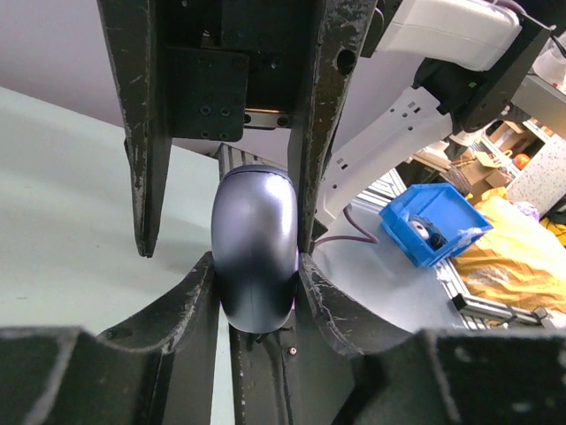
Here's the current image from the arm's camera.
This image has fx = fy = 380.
Give me the depth of the spot at (x=332, y=316).
Answer: roughly 85 mm
Say which is nearer to the lens: the spot at (x=317, y=98) or the spot at (x=562, y=253).
Answer: the spot at (x=317, y=98)
Let me know the depth of the spot at (x=447, y=27).
Answer: roughly 329 mm
The spot at (x=489, y=234) or the spot at (x=40, y=170), which one's closer?
Answer: the spot at (x=40, y=170)
What's the z-distance of the spot at (x=32, y=217) from the camera?
Answer: roughly 442 mm
